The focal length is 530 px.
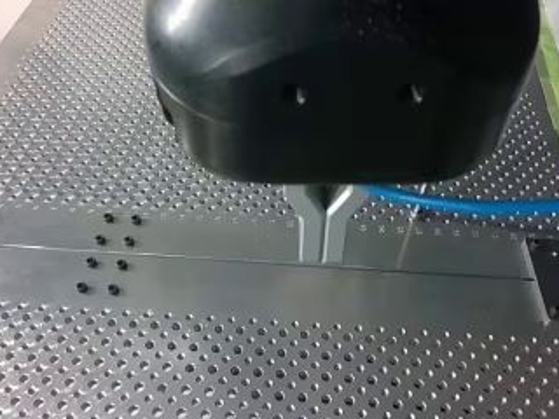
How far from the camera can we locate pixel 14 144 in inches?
25.84

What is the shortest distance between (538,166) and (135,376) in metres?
0.515

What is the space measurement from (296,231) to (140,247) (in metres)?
0.164

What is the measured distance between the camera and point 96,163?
0.637 metres

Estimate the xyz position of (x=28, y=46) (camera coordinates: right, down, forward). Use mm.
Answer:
(-371, -242, 800)

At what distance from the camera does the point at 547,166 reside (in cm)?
64.4

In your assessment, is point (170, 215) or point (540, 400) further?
point (170, 215)

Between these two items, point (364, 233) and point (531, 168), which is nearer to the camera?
point (364, 233)

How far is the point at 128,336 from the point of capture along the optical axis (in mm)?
484

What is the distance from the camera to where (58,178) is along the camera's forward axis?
61.8 cm

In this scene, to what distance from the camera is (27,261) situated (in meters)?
0.539

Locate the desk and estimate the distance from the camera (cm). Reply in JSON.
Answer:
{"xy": [170, 367], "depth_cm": 46.8}

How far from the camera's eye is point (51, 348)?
47.5 cm

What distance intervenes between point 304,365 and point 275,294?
79mm

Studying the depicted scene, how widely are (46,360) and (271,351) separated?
0.199 metres

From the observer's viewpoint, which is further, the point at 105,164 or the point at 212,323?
the point at 105,164

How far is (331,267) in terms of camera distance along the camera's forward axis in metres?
0.538

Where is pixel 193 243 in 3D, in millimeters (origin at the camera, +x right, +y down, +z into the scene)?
(-91, 36, 557)
